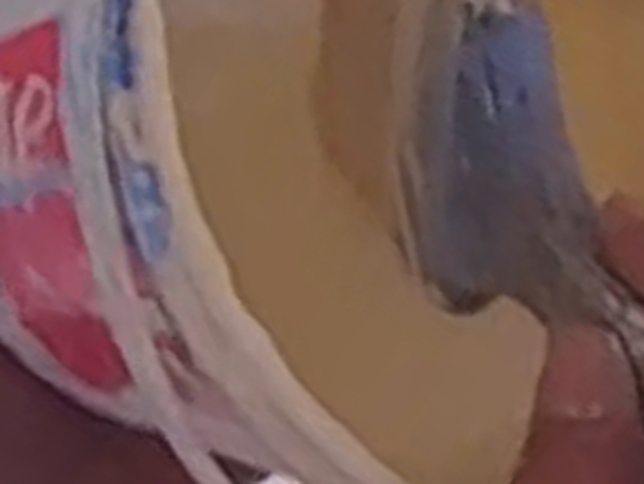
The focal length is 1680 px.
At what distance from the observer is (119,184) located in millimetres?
249

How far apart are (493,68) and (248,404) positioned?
7.5cm

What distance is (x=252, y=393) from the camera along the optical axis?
25.6cm

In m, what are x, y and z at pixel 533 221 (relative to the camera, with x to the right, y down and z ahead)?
(0.036, -0.003, 0.283)

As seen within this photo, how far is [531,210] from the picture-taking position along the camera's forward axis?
284mm

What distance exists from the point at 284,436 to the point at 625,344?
0.179 feet

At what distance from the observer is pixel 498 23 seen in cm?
28.6

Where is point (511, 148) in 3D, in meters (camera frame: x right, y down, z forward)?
(0.032, -0.016, 0.288)

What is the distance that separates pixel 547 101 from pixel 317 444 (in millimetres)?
72

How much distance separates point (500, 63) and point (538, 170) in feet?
0.064

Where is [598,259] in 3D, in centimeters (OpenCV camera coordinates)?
(4.5, 0.3, 26.9)

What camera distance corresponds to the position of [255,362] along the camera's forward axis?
255 millimetres

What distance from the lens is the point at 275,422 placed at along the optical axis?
10.15 inches

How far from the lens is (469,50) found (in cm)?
29.2

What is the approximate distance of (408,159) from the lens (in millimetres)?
324

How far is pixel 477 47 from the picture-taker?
29.0 centimetres
